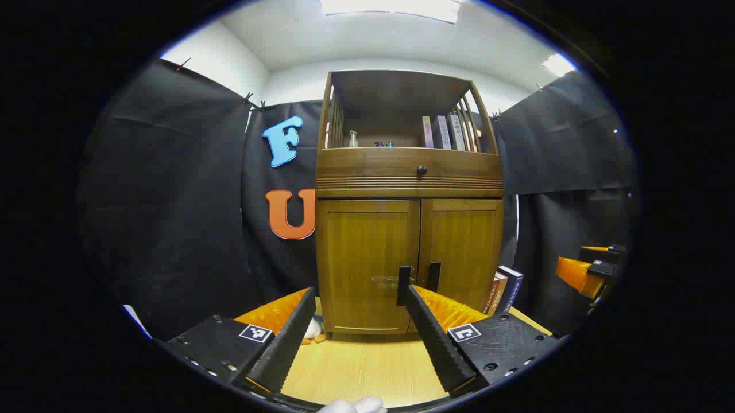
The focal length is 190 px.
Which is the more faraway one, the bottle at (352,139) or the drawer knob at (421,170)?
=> The bottle
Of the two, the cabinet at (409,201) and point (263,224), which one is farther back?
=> Point (263,224)
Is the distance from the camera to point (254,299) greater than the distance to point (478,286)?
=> Yes
